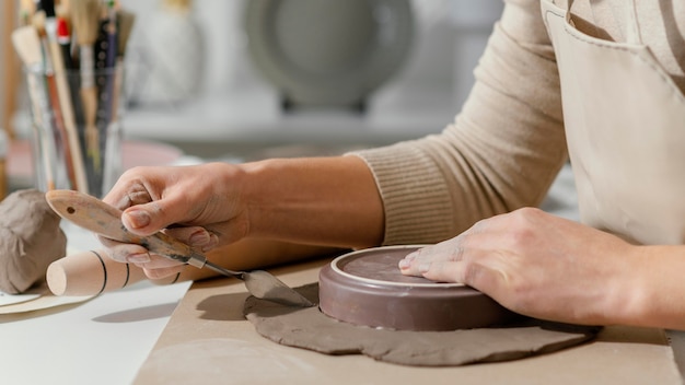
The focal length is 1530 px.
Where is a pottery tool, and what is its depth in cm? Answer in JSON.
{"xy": [163, 245], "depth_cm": 115.0}
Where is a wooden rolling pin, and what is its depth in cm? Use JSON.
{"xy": [127, 275], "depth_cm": 122.5}
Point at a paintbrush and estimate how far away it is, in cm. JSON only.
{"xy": [61, 101], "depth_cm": 150.1}
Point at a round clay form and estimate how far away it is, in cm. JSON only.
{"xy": [399, 294], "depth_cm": 108.2}
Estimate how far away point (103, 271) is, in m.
1.20
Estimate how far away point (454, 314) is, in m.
1.08
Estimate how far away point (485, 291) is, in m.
1.08
